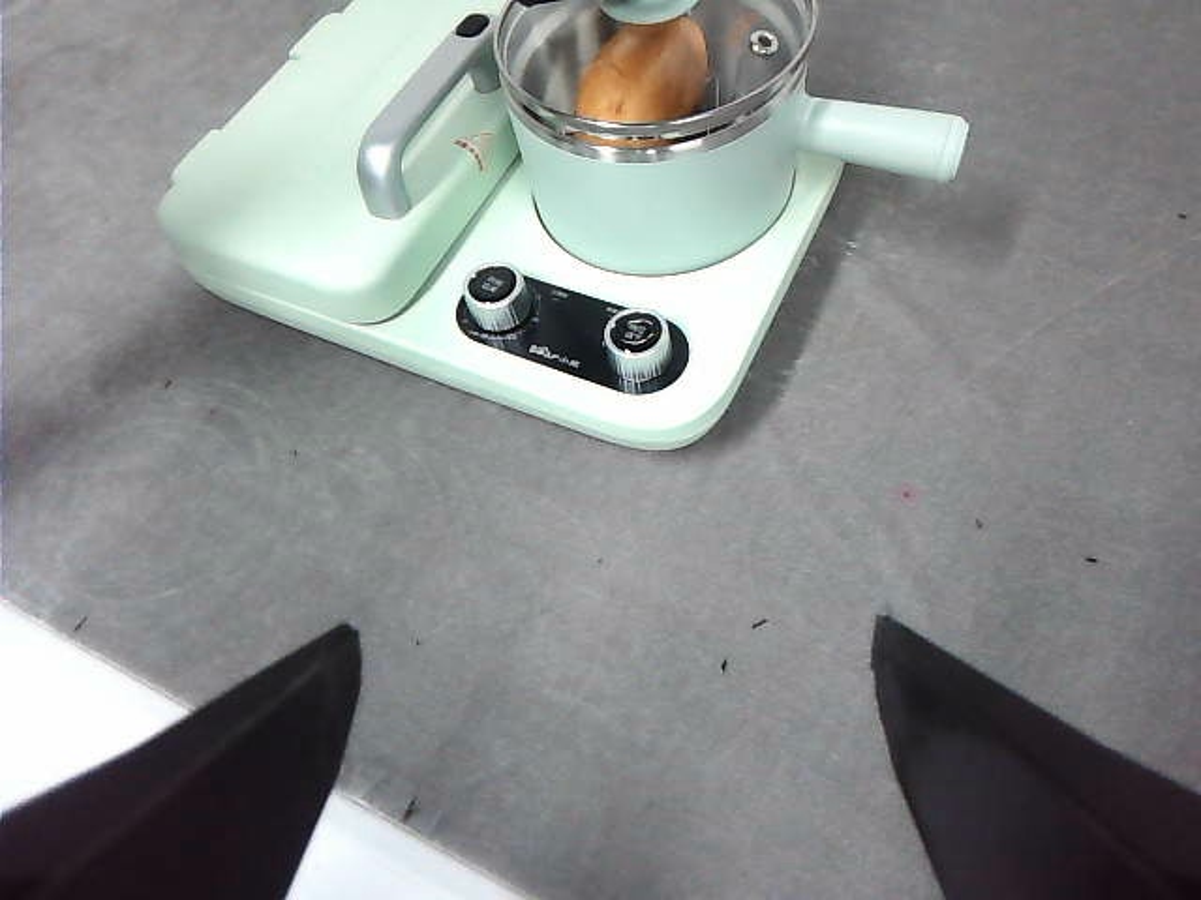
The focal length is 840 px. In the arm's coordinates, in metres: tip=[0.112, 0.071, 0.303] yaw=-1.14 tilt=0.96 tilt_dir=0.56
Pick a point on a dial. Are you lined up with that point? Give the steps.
Dial: at (635, 344)
Where the gripper would land if lowered vertically: (730, 885)
Offset right in the image: about -0.027 m
Offset up in the image: about 0.233 m
Image right, in the arm's axes = (cos(yaw), sin(yaw)) = (cos(-1.14), sin(-1.14)) = (0.418, -0.909)
Image up, in the arm's axes = (-sin(yaw), cos(yaw)) = (0.909, 0.418)
Move = offset right * image right + offset up * image up = -0.027 * (0.418, -0.909) + 0.233 * (0.909, 0.418) = (0.201, 0.122) m
New position = tip + move = (0.112, 0.071) + (0.201, 0.122) = (0.313, 0.193) m
Distance to move = sqrt(0.201^2 + 0.122^2) = 0.235 m
Lined up (within 0.02 m)? 0.235 >= 0.02, so no
